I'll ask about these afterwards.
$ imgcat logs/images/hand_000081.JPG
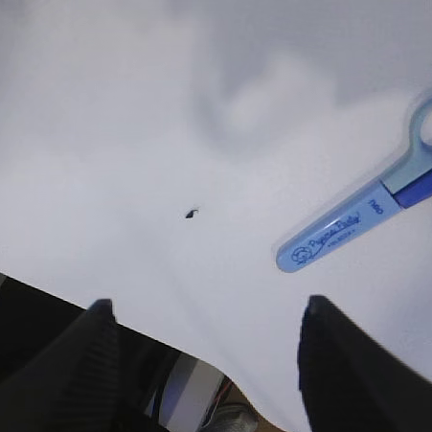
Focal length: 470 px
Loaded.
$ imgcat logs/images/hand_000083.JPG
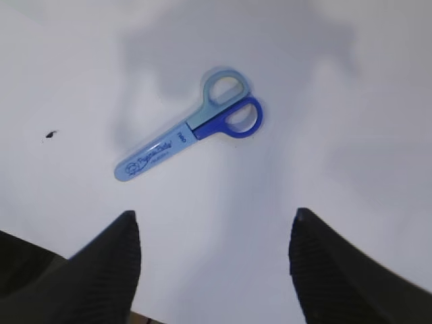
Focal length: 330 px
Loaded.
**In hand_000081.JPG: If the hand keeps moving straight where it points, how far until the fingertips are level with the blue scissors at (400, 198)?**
10.3 cm

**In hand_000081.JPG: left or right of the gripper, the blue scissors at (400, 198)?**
right

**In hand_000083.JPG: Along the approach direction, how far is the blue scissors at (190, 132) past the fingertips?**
12.9 cm

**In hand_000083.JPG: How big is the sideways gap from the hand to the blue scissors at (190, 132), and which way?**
1.6 cm to the left

